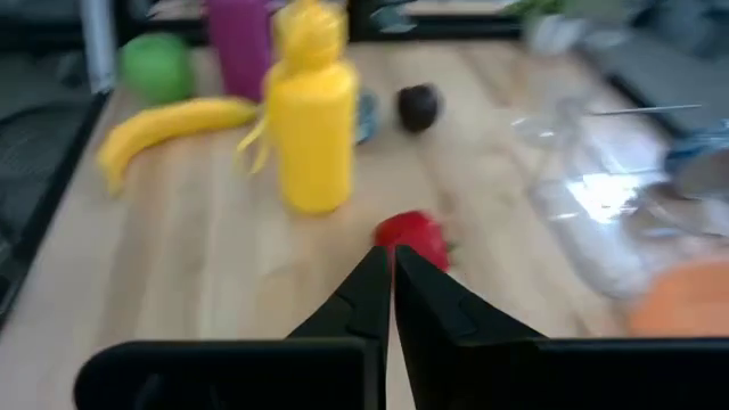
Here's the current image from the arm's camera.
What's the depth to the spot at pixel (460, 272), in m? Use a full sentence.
The spot at pixel (460, 272) has a depth from the camera of 0.334 metres.
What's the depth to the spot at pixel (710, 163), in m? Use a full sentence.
The spot at pixel (710, 163) has a depth from the camera of 0.369 metres.
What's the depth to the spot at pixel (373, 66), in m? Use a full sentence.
The spot at pixel (373, 66) has a depth from the camera of 0.575 metres.
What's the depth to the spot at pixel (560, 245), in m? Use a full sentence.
The spot at pixel (560, 245) has a depth from the camera of 0.361 metres.
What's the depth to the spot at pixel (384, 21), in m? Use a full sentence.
The spot at pixel (384, 21) has a depth from the camera of 0.627 metres.
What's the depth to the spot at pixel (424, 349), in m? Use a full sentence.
The spot at pixel (424, 349) has a depth from the camera of 0.074 metres.
